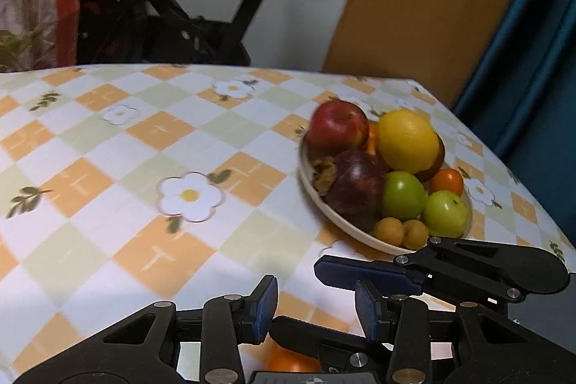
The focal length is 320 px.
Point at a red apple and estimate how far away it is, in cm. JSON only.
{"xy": [338, 128], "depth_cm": 28.0}
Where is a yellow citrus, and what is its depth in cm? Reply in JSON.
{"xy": [409, 141], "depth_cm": 26.7}
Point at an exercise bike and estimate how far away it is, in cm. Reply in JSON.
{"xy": [192, 22], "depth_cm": 68.6}
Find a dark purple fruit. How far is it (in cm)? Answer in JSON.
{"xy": [357, 186], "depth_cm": 23.3}
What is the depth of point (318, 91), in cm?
45.0
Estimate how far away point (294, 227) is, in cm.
25.8
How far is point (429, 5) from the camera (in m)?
0.52
